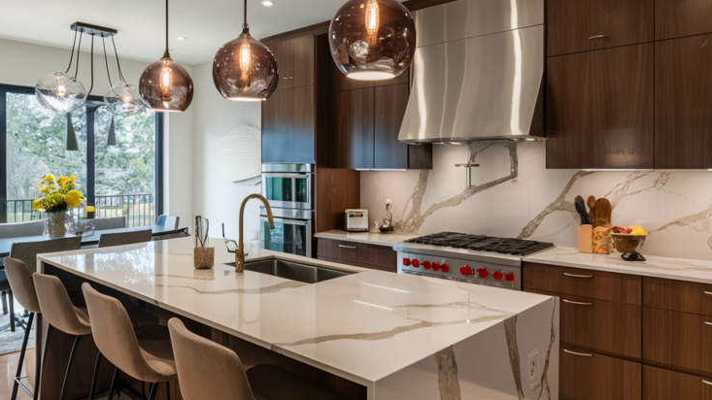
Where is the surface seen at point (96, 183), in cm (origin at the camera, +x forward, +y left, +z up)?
(609, 298, 18)

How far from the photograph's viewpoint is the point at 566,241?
11.4 ft

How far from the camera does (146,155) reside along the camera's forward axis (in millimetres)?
6502

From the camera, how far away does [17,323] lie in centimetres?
450

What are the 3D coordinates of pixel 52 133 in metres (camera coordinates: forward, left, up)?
(5.77, 3.29, 0.72)

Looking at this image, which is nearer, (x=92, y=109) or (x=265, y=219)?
(x=265, y=219)

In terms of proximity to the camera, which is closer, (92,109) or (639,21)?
(639,21)

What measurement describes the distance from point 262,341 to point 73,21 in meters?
4.31

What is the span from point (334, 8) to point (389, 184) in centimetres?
150

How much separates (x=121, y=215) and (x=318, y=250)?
3180 mm

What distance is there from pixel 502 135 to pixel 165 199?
4.69 m

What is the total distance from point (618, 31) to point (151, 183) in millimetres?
5469

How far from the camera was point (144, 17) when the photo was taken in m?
4.47

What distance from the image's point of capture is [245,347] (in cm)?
216

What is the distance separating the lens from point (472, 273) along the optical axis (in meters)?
3.25

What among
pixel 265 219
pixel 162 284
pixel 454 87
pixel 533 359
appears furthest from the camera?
pixel 265 219

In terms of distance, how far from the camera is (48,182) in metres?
4.32

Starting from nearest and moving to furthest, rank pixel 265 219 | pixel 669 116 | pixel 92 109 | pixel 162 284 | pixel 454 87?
pixel 162 284, pixel 669 116, pixel 454 87, pixel 265 219, pixel 92 109

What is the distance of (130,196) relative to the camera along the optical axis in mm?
6357

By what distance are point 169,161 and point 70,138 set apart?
1.42 m

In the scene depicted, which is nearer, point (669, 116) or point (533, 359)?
point (533, 359)

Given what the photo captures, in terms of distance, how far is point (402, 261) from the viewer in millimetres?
3600

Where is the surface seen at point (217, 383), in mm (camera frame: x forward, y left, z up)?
(1352, 358, -476)
